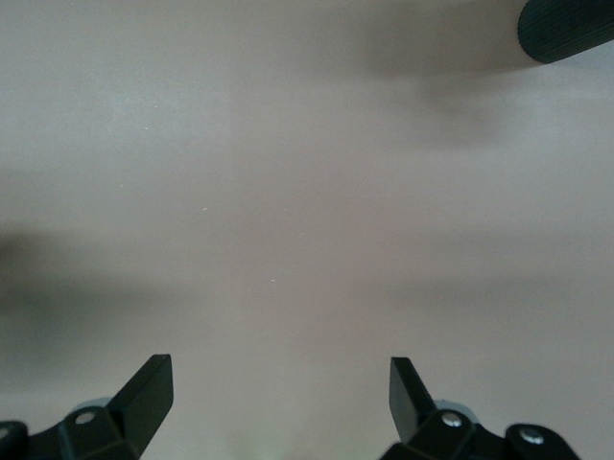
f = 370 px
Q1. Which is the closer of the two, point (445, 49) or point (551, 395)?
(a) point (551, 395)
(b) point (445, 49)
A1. b

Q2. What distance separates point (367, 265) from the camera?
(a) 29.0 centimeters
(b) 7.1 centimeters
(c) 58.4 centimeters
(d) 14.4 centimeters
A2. c

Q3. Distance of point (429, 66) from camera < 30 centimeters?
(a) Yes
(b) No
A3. b

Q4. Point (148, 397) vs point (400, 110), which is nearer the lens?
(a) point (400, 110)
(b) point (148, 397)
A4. b

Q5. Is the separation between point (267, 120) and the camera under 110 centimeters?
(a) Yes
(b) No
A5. a

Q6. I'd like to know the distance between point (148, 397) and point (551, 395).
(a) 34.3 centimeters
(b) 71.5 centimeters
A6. b

